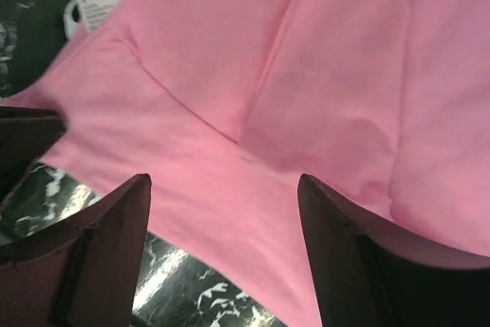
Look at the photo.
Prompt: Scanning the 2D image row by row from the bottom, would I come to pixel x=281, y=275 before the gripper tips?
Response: Yes.

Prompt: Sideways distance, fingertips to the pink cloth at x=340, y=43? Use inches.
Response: Close to 2.3 in right.

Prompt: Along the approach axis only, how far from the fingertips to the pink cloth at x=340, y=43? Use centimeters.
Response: Something like 7.2 cm.

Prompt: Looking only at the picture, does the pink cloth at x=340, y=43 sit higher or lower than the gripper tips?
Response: The pink cloth at x=340, y=43 is higher in the picture.

